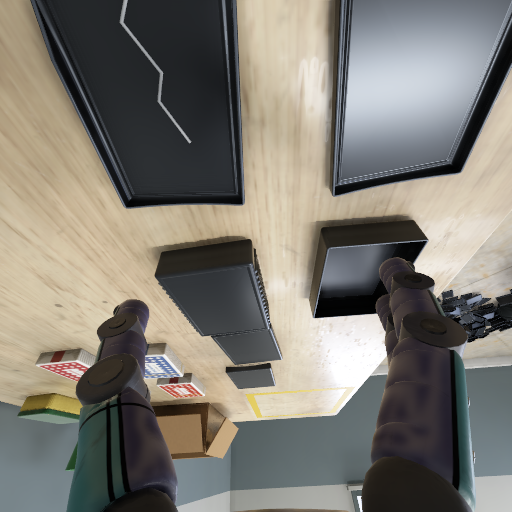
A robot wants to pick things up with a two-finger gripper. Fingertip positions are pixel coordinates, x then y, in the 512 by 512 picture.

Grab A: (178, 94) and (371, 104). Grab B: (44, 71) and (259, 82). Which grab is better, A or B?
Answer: B

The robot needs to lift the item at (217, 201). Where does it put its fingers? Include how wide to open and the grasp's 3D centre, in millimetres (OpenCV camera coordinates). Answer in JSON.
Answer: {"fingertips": [[71, 131], [264, 128]], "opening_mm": 90, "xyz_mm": [-41, -60, 115]}

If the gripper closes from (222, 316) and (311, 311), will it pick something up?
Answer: No

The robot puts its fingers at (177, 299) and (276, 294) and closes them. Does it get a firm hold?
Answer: Yes

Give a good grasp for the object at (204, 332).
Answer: [[154, 267], [268, 260]]

